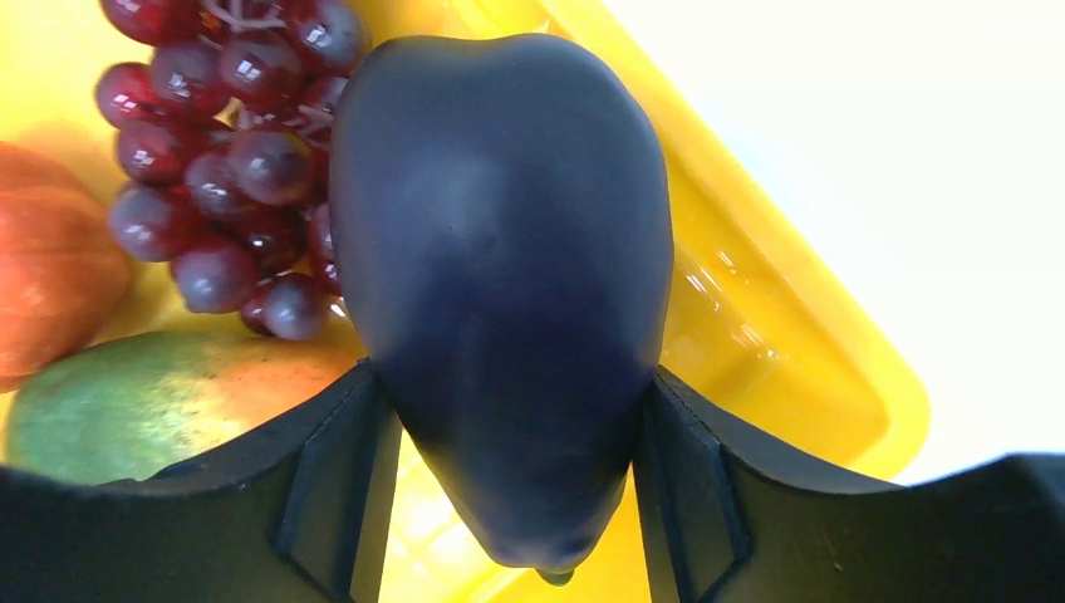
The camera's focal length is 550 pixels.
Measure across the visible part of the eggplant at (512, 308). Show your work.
True size ≈ 6.4 cm
Edges: (349, 312), (666, 305)
Apparent size = sqrt((666 - 349)^2 + (312 - 305)^2) = 317 px
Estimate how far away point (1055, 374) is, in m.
0.20
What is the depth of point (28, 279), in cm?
15.6
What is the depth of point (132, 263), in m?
0.20
